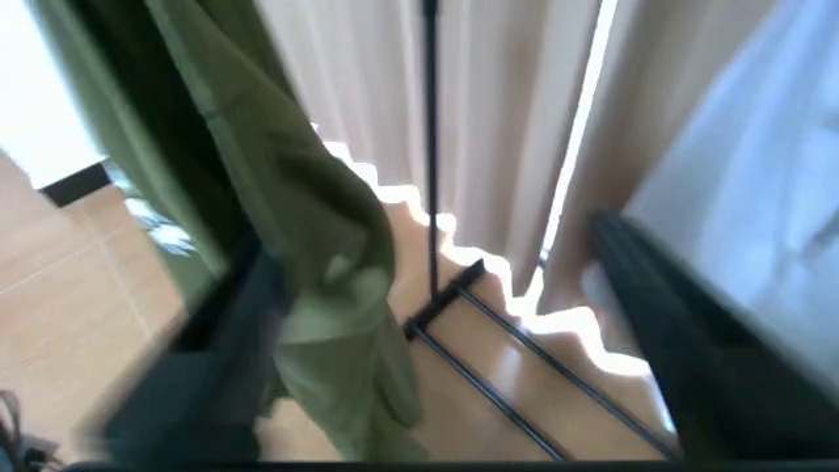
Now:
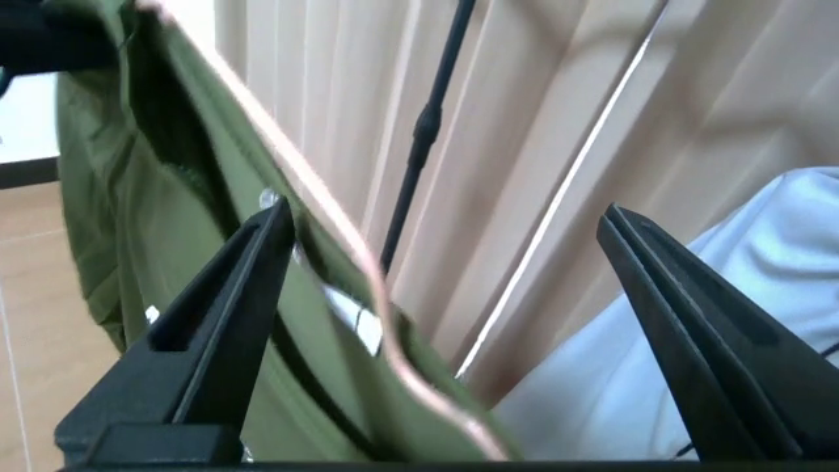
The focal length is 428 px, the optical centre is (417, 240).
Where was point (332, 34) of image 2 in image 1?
out of view
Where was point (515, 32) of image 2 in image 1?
out of view
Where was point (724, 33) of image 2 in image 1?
out of view
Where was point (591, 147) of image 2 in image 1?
out of view
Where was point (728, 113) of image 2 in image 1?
out of view
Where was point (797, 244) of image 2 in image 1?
out of view
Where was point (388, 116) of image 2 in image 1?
out of view
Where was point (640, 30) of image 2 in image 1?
out of view
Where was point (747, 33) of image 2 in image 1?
out of view
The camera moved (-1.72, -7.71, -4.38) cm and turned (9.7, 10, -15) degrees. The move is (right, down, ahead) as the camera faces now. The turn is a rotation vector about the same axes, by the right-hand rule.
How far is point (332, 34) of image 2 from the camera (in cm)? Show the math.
Same point in image 1: out of view, so can't triangulate
Depth ≈ 93.9 cm
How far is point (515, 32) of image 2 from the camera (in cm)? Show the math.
Same point in image 1: out of view, so can't triangulate
Depth ≈ 64.8 cm
